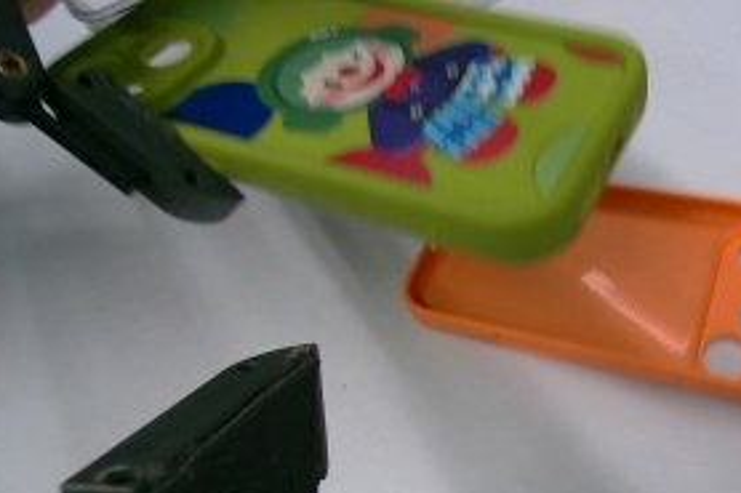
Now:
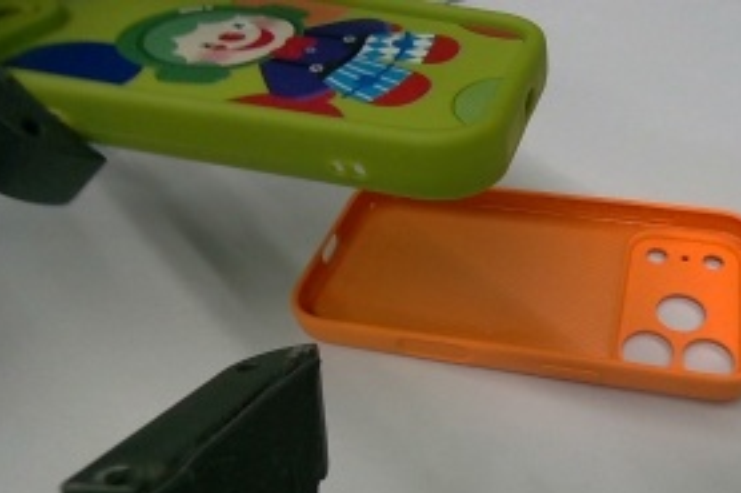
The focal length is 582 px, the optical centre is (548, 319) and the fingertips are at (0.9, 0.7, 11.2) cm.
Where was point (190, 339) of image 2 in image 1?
[323, 316]
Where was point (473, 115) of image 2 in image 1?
[549, 183]
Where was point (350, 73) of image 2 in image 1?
[446, 121]
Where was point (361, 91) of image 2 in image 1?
[452, 147]
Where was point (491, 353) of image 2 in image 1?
[577, 353]
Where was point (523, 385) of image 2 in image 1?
[606, 383]
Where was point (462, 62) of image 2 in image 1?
[554, 102]
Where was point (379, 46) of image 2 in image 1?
[478, 80]
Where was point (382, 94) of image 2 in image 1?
[470, 151]
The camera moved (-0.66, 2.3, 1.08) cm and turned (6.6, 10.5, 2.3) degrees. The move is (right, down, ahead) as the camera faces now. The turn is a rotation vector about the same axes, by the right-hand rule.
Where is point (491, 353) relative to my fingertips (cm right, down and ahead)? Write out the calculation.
In image 1: (577, 353)
Lens distortion: small
Corrected for the turn = (577, 353) rotated by (-6.6, -10.5, -2.3) degrees = (472, 423)
Disparity in y = 423 - 353 = 70 px
Pixels from centre = 423 - 319 = 104 px
Depth = (focal length * move down - pixels from centre * move ahead) / disparity = (582 * 2.3 - 104 * 1.08) / 70 = (1338.6 - 112.32) / 70 = 1226.28 / 70 = 17.5 cm
Right of the camera = (x - centre x) * depth / focal length = (491 - 548) * 17.5 / 582 = -1.7 cm
Down from the camera = (y - centre y) * depth / focal length = (353 - 319) * 17.5 / 582 = 1.0 cm
From the fingertips = (right, down, depth) - fingertips = (-1.7, 1.0, 17.5) - (0.9, 0.7, 11.2) = (-2.6, 0.3, 6.3) cm
Between the fingers? no
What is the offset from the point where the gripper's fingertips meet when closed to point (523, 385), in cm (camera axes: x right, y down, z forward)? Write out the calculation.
In image 1: (606, 383)
Lens distortion: small
Corrected for the turn = (606, 383) rotated by (-6.6, -10.5, -2.3) degrees = (503, 452)
Disparity in y = 452 - 385 = 67 px
Pixels from centre = 452 - 319 = 133 px
Depth = (focal length * move down - pixels from centre * move ahead) / disparity = (582 * 2.3 - 133 * 1.08) / 67 = (1338.6 - 143.64) / 67 = 1194.96 / 67 = 17.8 cm
Right of the camera = (x - centre x) * depth / focal length = (523 - 548) * 17.8 / 582 = -0.8 cm
Down from the camera = (y - centre y) * depth / focal length = (385 - 319) * 17.8 / 582 = 2.0 cm
From the fingertips = (right, down, depth) - fingertips = (-0.8, 2.0, 17.8) - (0.9, 0.7, 11.2) = (-1.7, 1.3, 6.6) cm
Between the fingers? no
